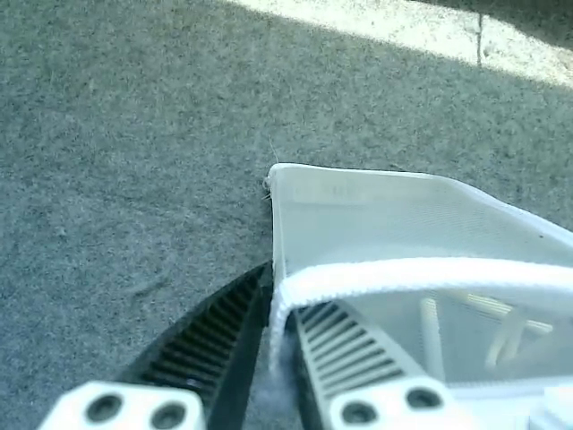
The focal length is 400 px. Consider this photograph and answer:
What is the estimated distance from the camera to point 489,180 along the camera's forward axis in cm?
30.2

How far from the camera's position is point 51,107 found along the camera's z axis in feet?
1.017

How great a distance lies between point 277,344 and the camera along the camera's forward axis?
10.8 cm

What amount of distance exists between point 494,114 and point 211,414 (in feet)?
1.017

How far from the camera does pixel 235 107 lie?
30.9cm

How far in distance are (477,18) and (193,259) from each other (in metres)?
0.288

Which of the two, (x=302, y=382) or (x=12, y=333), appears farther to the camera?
(x=12, y=333)

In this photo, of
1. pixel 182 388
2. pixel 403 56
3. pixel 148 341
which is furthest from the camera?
pixel 403 56

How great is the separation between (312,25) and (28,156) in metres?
0.238

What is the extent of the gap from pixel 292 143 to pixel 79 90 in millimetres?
169

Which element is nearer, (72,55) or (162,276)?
(162,276)

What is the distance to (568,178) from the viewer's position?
30.2 cm

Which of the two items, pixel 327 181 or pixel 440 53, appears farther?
pixel 440 53

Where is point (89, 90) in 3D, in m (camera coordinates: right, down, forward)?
(-0.151, -0.095, 0.312)

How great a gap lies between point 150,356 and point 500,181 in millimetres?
289

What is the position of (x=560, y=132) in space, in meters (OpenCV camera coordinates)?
(0.207, -0.063, 0.307)

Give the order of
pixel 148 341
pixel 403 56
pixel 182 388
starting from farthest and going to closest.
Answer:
1. pixel 403 56
2. pixel 148 341
3. pixel 182 388

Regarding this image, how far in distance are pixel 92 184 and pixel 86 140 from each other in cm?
3.4

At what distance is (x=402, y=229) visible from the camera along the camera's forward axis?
283 millimetres

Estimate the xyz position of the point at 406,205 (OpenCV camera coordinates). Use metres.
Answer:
(0.085, -0.007, 0.287)

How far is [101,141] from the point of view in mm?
306

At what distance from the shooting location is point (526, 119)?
0.308 m

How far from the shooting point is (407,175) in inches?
11.71
